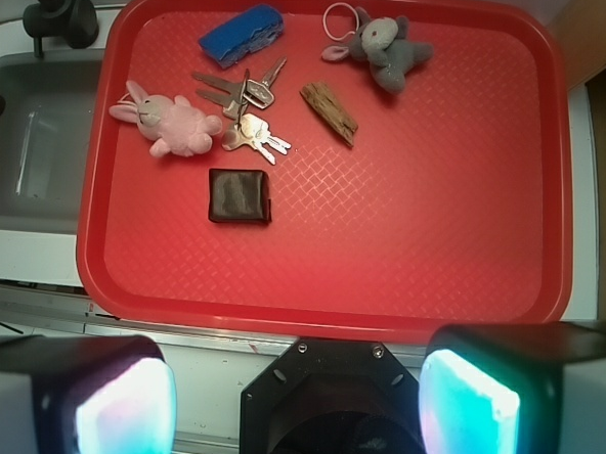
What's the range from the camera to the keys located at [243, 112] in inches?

11 inches

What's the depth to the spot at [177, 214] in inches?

11 inches

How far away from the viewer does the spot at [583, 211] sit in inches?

12 inches

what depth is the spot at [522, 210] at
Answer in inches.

11 inches

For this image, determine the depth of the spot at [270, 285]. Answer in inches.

11 inches

